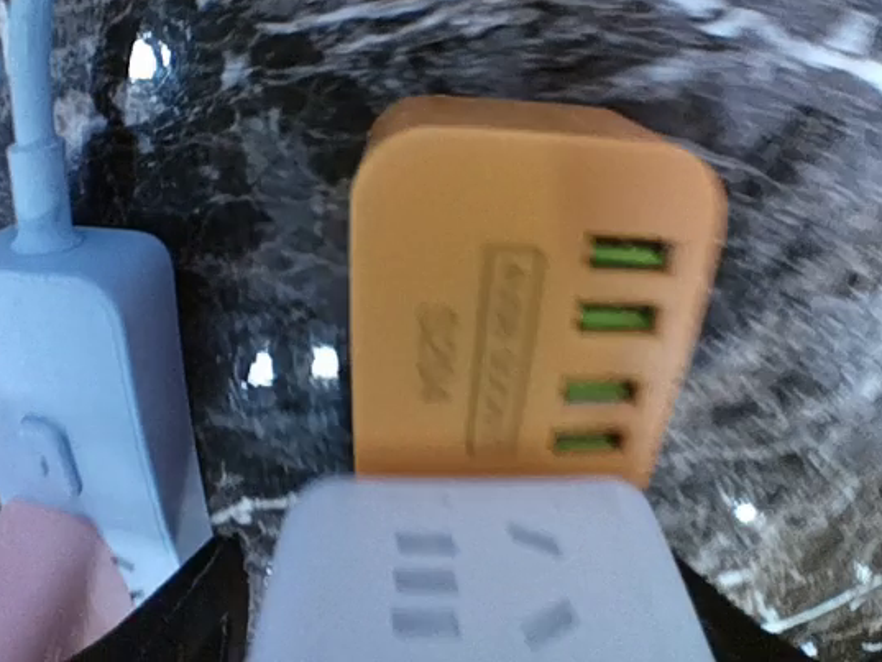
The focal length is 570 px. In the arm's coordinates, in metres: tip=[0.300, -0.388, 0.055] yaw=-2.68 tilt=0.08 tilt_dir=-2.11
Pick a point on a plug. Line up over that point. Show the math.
Plug: pixel (468, 570)
Where the gripper would land: (427, 459)
Offset right in the image ≈ 0.002 m
Offset up in the image ≈ 0.027 m (as if seen from straight overhead; perspective puts the point's pixel below the landing spot)
Image right, in the arm's axes = (cos(yaw), sin(yaw)) = (cos(-2.68), sin(-2.68)) = (-0.895, -0.445)
Image up, in the arm's axes = (-sin(yaw), cos(yaw)) = (0.445, -0.895)
Move = offset right × image right + offset up × image up = 0.002 × (-0.895, -0.445) + 0.027 × (0.445, -0.895) = (0.010, -0.025) m
Target = tip + move = (0.300, -0.388) + (0.010, -0.025) = (0.310, -0.413) m
Length of the move = √(0.010² + (-0.025)²) = 0.027 m
Lined up already (within 0.02 m)? 0.027 ≥ 0.02, so no
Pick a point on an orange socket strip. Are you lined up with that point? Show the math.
Orange socket strip: pixel (534, 242)
Where the gripper would land: (427, 459)
Offset right in the image ≈ 0.013 m
Offset up in the image ≈ 0.062 m
Image right, in the arm's axes = (cos(yaw), sin(yaw)) = (cos(-2.68), sin(-2.68)) = (-0.895, -0.445)
Image up, in the arm's axes = (-sin(yaw), cos(yaw)) = (0.445, -0.895)
Move = offset right × image right + offset up × image up = 0.013 × (-0.895, -0.445) + 0.062 × (0.445, -0.895) = (0.016, -0.061) m
Target = tip + move = (0.300, -0.388) + (0.016, -0.061) = (0.316, -0.449) m
Length of the move = √(0.016² + (-0.061)²) = 0.063 m
Lined up (within 0.02 m)? 0.063 ≥ 0.02, so no
